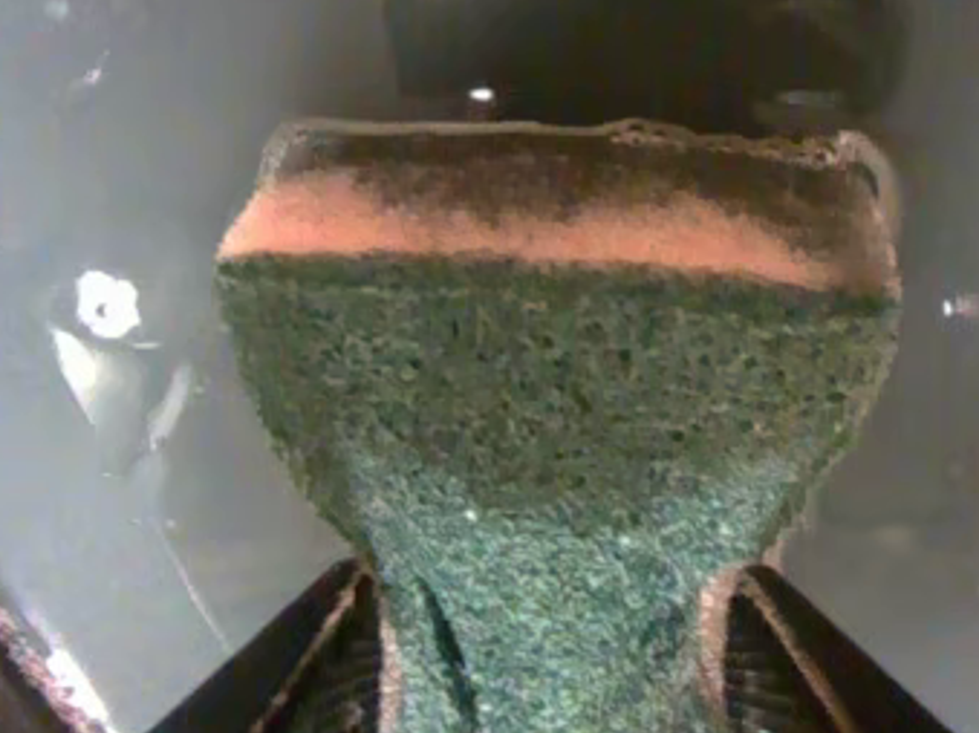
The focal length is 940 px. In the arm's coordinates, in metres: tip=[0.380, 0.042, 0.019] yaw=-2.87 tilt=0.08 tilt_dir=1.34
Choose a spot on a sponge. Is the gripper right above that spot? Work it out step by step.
Sponge: pixel (561, 318)
Spot straight below the gripper: (547, 614)
Offset right in the picture ≈ 0.001 m
Offset up in the picture ≈ 0.038 m
Picture right, in the arm's axes = (cos(yaw), sin(yaw)) = (cos(-2.87), sin(-2.87)) = (-0.963, -0.268)
Picture up, in the arm's axes = (-sin(yaw), cos(yaw)) = (0.268, -0.963)
Move = offset right × picture right + offset up × picture up = 0.001 × (-0.963, -0.268) + 0.038 × (0.268, -0.963) = (0.009, -0.037) m
New position = tip + move = (0.380, 0.042) + (0.009, -0.037) = (0.389, 0.005) m
Length of the move = √(0.009² + (-0.037)²) = 0.038 m
Lined up (within 0.02 m)? 0.038 ≥ 0.02, so no
